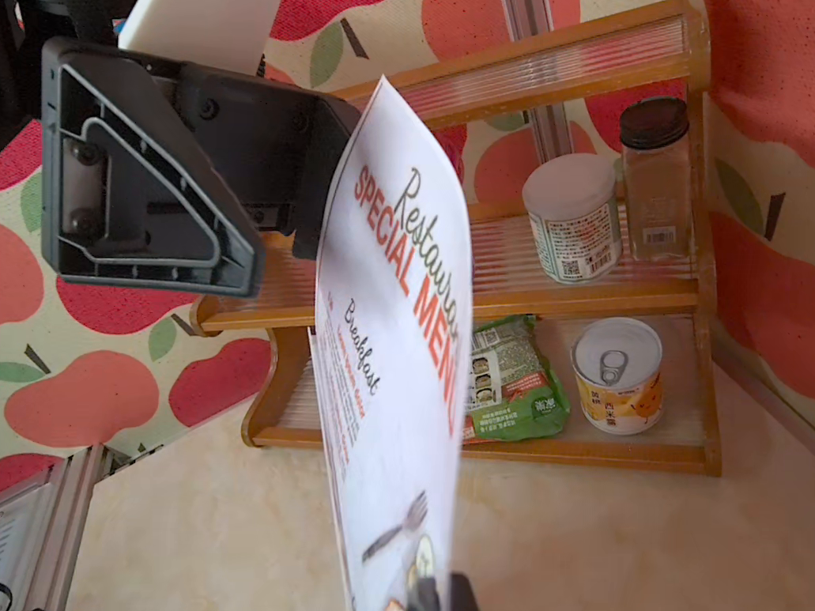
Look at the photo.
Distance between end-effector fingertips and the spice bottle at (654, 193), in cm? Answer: about 34 cm
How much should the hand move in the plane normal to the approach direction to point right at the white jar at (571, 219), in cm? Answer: 9 cm right, then 3 cm down
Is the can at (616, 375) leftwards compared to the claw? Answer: no
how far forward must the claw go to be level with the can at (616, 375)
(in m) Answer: about 0.31 m
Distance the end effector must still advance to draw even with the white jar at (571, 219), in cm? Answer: about 30 cm
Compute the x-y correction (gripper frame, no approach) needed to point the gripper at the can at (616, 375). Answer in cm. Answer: 15 cm right, then 16 cm down
